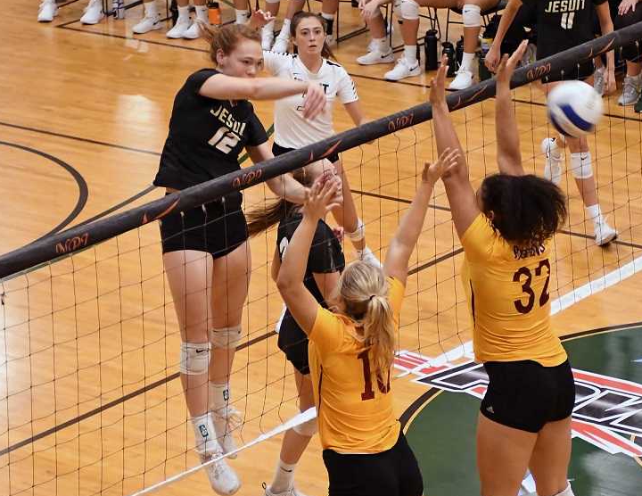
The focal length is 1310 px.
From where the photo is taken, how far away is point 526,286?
5.11 meters

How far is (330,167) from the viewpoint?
19.3 ft

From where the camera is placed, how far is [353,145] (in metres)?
5.84

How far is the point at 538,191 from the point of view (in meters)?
4.96

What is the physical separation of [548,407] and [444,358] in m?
2.80

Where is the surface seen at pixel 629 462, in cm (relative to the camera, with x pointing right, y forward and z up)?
(157, 667, -109)

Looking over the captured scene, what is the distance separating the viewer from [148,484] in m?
6.62

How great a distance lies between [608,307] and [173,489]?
3298 mm

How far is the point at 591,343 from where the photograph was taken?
795 cm

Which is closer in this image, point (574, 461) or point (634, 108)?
point (574, 461)

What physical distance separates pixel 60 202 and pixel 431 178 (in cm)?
603

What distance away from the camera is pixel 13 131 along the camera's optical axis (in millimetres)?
12331

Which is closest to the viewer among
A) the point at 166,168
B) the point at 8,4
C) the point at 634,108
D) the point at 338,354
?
the point at 338,354

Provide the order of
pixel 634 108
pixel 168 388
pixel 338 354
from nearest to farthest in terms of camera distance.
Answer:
pixel 338 354 < pixel 168 388 < pixel 634 108

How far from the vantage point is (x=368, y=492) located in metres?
4.77

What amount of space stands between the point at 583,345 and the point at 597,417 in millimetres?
897

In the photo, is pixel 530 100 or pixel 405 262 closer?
pixel 405 262

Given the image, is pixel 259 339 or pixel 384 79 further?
pixel 384 79

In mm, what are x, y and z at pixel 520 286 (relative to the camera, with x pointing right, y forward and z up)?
(777, 5105, -151)

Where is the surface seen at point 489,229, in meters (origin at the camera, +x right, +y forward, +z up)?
(0.66, 5.07, 0.07)

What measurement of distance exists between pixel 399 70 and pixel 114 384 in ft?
22.3

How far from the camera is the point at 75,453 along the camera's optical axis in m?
6.95

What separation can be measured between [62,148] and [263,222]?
5824mm
